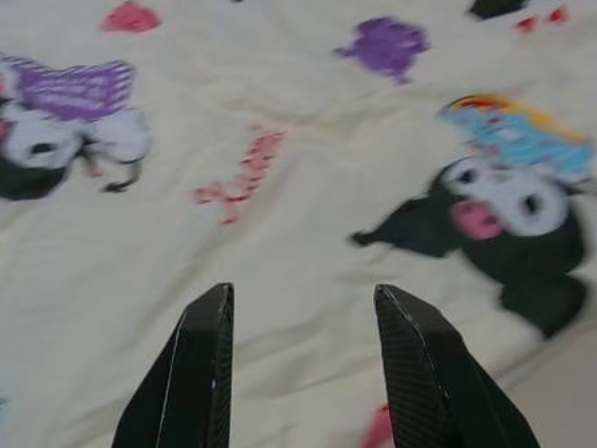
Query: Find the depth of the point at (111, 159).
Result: 48.0 centimetres
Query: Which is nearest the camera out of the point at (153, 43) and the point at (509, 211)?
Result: the point at (509, 211)
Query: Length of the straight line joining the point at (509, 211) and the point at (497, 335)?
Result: 12.1 centimetres
